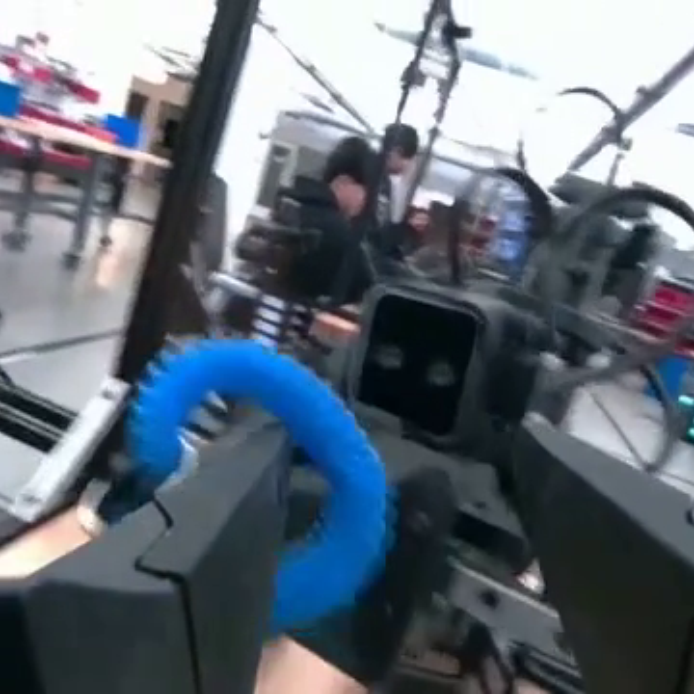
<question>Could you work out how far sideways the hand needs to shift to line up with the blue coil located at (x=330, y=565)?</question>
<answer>left: 14mm</answer>
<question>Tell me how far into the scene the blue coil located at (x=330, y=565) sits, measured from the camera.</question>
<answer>105mm</answer>
